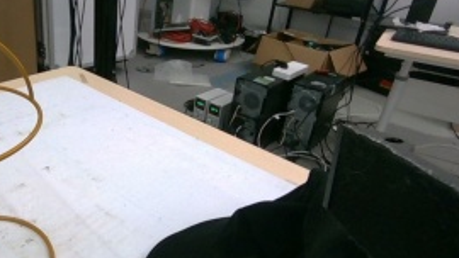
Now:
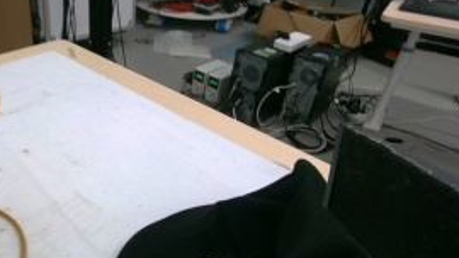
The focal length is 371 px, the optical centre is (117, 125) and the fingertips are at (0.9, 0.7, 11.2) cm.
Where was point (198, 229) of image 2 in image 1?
[221, 235]
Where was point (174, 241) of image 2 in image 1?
[197, 248]
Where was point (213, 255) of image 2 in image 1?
[237, 257]
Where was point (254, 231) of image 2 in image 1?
[277, 232]
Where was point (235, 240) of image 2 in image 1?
[258, 243]
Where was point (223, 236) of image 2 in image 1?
[246, 240]
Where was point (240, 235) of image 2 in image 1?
[263, 236]
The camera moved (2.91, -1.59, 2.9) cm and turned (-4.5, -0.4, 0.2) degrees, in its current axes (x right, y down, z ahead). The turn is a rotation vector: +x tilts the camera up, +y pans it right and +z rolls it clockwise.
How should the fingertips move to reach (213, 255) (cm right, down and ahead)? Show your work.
In image 1: (237, 257)
Lens distortion: small
Without the rotation = (237, 257) rotated by (4.5, 0.4, -0.2) degrees = (237, 225)
Disparity in y = 225 - 255 = -30 px
Pixels from centre = 225 - 125 = 100 px
Depth = (focal length * move down - pixels from centre * move ahead) / disparity = (371 * (-1.59) - 100 * 2.9) / (-30) = (-589.89 - 290) / (-30) = -879.89 / (-30) = 29.3 cm
Right of the camera = (x - centre x) * depth / focal length = (213 - 117) * 29.3 / 371 = 7.6 cm
Down from the camera = (y - centre y) * depth / focal length = (255 - 125) * 29.3 / 371 = 10.3 cm
Offset = (right, down, depth) - fingertips = (7.6, 10.3, 29.3) - (0.9, 0.7, 11.2) = (6.7, 9.6, 18.1) cm
Would the fingertips close on that exact spot? no
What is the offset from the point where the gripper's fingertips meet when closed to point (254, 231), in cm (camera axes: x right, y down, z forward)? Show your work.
In image 1: (277, 232)
Lens distortion: small
Without the rotation = (277, 232) rotated by (4.5, 0.4, -0.2) degrees = (277, 201)
Disparity in y = 201 - 231 = -30 px
Pixels from centre = 201 - 125 = 76 px
Depth = (focal length * move down - pixels from centre * move ahead) / disparity = (371 * (-1.59) - 76 * 2.9) / (-30) = (-589.89 - 220.4) / (-30) = -810.29 / (-30) = 27.0 cm
Right of the camera = (x - centre x) * depth / focal length = (254 - 117) * 27.0 / 371 = 10.0 cm
Down from the camera = (y - centre y) * depth / focal length = (231 - 125) * 27.0 / 371 = 7.7 cm
Offset = (right, down, depth) - fingertips = (10.0, 7.7, 27.0) - (0.9, 0.7, 11.2) = (9.1, 7.0, 15.8) cm
Would the fingertips close on that exact spot? no
